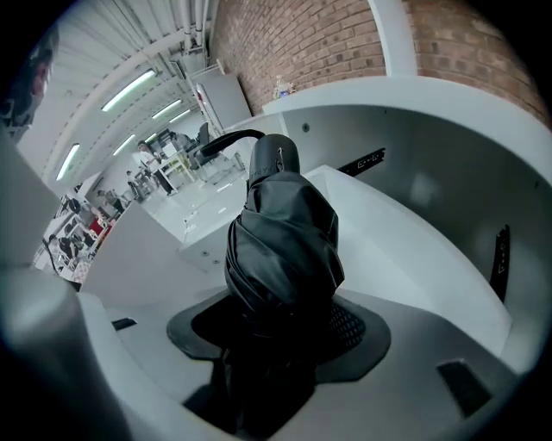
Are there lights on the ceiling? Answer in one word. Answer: Yes
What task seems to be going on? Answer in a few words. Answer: Handling a folded umbrella.
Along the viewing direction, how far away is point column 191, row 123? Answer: Around 137.0 in
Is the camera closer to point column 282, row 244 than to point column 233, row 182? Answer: Yes
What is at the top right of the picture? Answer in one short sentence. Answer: It is a brick wall.
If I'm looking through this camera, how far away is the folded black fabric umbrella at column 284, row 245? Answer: Around 2.8 in
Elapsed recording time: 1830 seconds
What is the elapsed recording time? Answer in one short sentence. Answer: The elapsed recording time is 1830 seconds.
